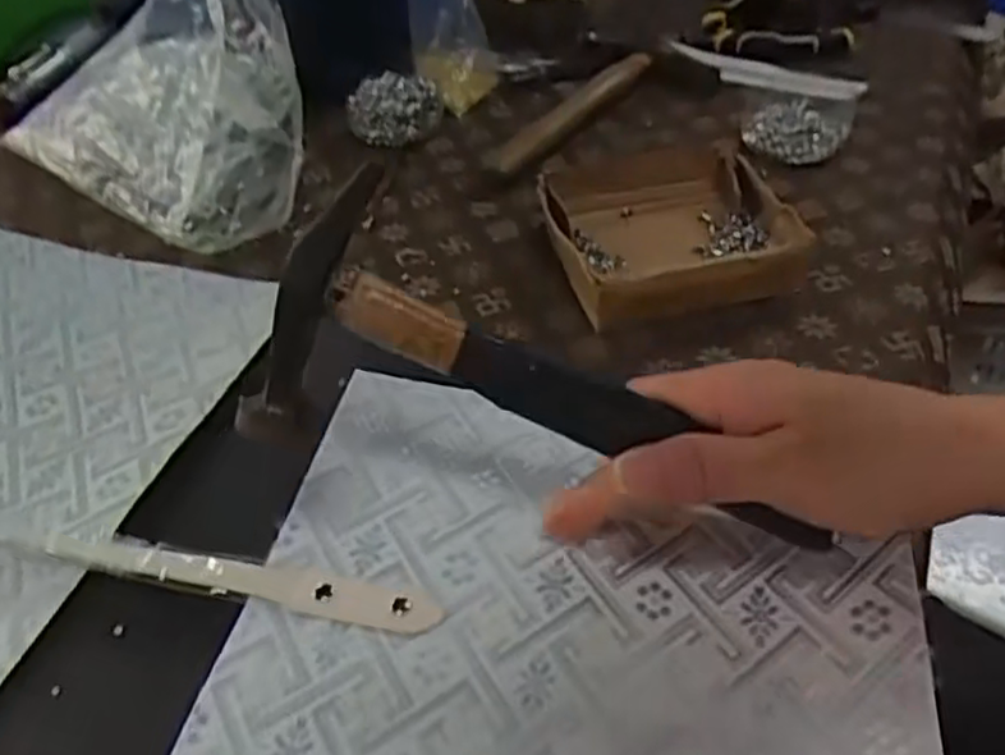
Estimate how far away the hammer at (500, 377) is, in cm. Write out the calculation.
Opposite edges: (237, 421), (832, 540)
True size across the line of sight: about 22.6 cm
Size in the image = sqrt((832 - 237)^2 + (540 - 421)^2) = 607 px
Focal length: about 880 px
Depth = focal length * true size / size in the image = 880 * 22.6 / 607 = 32.8 cm
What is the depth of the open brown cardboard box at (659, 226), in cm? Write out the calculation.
Opposite edges: (559, 260), (798, 212)
True size across the line of sight: about 15.4 cm
Size in the image = sqrt((798 - 559)^2 + (260 - 212)^2) = 244 px
Depth = focal length * true size / size in the image = 880 * 15.4 / 244 = 55.5 cm
